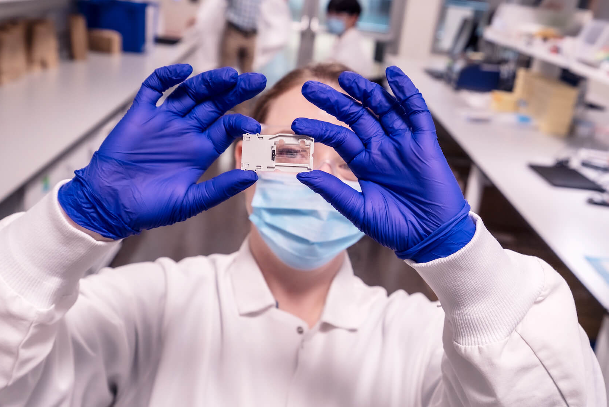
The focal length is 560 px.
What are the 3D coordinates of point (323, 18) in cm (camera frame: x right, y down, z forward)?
(20, -199, 611)

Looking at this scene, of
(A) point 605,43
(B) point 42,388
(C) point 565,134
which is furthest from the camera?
(C) point 565,134

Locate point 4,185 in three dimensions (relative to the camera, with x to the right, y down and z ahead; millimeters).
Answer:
(-857, -52, 1582)

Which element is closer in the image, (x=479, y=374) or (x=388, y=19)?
(x=479, y=374)

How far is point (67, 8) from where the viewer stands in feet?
13.3

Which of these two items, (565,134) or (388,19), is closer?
(565,134)

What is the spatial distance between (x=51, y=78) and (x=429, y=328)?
2868mm

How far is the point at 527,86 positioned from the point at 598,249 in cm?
208

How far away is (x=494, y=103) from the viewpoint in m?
3.50

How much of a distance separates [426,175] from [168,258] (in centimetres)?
58

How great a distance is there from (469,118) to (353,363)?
252 centimetres

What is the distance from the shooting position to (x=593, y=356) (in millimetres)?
776

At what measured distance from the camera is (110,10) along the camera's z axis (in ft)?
13.5

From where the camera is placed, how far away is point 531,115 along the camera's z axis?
3.28 m

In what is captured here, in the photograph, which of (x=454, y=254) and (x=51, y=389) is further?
(x=51, y=389)

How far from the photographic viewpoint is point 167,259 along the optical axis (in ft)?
3.53

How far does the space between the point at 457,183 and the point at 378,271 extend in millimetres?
402

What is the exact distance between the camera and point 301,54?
5.86m

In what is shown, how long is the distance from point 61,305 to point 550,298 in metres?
0.65

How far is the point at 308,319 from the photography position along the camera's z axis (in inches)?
40.2

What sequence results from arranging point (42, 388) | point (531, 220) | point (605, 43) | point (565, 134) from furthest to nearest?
1. point (565, 134)
2. point (605, 43)
3. point (531, 220)
4. point (42, 388)

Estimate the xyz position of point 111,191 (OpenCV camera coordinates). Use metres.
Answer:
(-0.25, -0.01, 0.72)

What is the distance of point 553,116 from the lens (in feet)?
9.73
